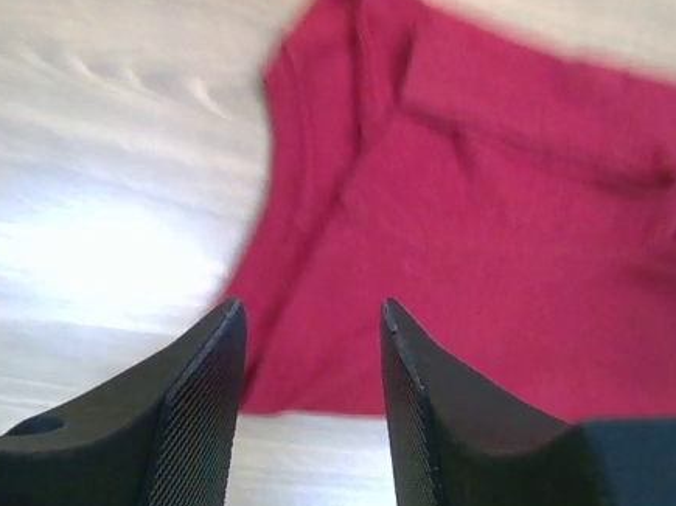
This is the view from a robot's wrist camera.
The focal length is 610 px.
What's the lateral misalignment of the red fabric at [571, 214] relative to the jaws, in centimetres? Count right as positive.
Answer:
+15.3
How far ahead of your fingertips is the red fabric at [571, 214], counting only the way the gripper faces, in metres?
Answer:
0.171
